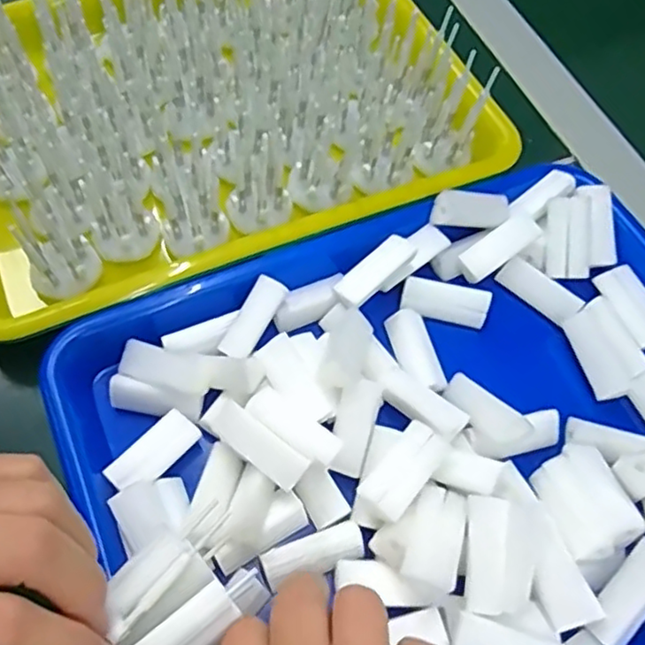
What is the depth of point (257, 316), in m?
0.325
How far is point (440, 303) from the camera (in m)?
0.339
